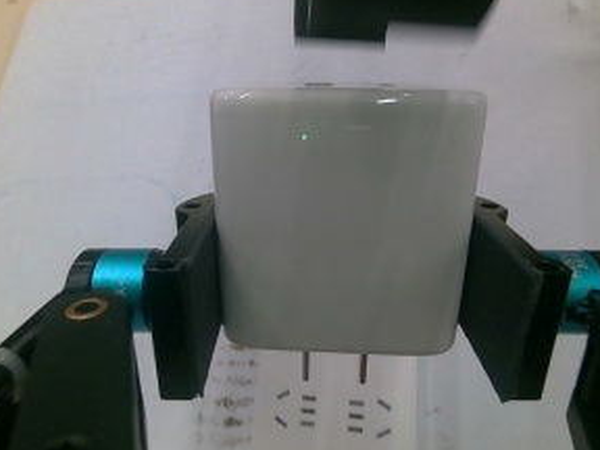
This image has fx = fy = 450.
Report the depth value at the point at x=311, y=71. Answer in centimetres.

Approximately 34.1 cm.

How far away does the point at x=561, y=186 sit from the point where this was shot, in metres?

Approximately 0.277 m.

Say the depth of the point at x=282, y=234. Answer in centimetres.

Approximately 9.2 cm.

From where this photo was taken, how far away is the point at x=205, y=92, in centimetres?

Approximately 35.6 cm.

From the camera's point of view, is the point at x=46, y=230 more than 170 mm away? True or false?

True.

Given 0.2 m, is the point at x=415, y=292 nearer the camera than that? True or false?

True.

